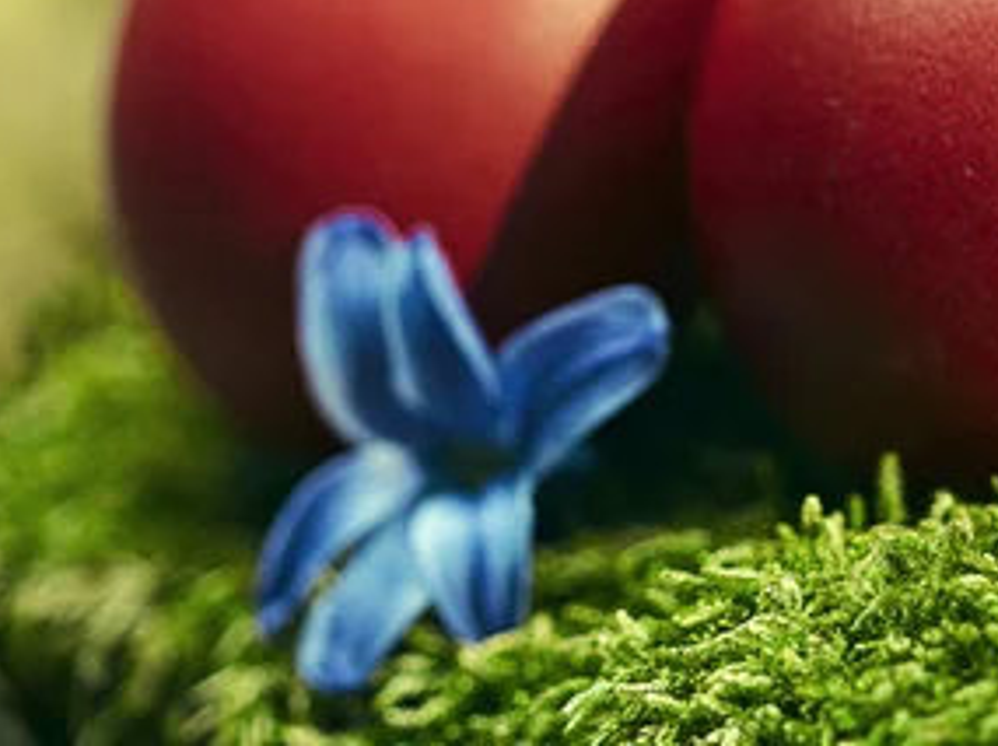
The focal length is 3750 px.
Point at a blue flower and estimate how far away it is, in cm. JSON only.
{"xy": [432, 443], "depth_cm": 22.8}
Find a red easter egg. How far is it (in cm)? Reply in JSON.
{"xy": [425, 5], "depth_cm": 23.0}
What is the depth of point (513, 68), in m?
0.229
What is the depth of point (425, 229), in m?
0.225
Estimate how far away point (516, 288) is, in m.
0.232
